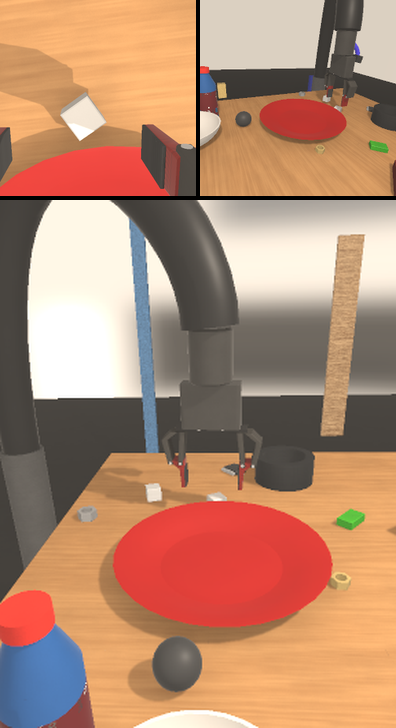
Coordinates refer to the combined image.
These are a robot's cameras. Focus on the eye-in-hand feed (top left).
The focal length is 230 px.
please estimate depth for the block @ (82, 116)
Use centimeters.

16.2 cm.

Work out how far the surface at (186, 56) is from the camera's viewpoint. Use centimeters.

18.6 cm.

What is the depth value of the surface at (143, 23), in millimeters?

179 mm.

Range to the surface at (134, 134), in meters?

0.192 m.

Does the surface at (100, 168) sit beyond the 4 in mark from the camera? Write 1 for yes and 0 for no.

1

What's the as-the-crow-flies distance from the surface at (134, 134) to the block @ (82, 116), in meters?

0.052 m.

